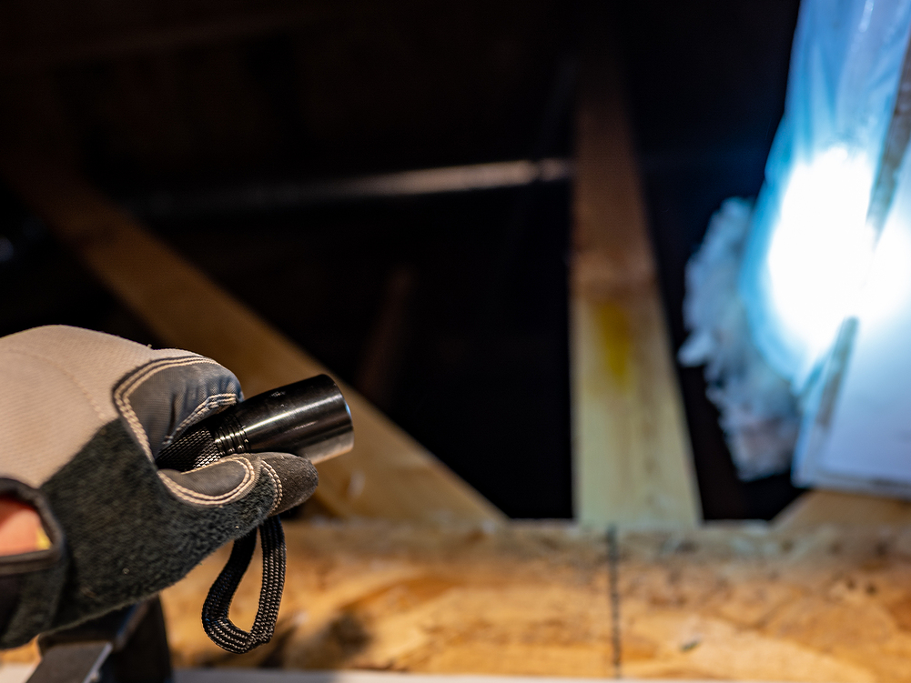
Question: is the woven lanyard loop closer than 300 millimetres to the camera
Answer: no

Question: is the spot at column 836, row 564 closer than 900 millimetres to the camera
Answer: yes

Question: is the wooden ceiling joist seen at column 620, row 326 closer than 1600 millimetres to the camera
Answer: yes

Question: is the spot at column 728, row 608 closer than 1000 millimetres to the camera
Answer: yes

